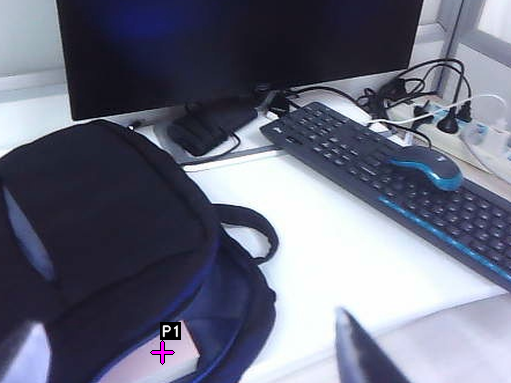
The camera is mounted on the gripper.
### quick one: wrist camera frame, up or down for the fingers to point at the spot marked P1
down

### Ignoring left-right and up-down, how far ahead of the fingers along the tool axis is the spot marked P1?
228 mm

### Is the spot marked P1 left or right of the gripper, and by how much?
left: 58 mm

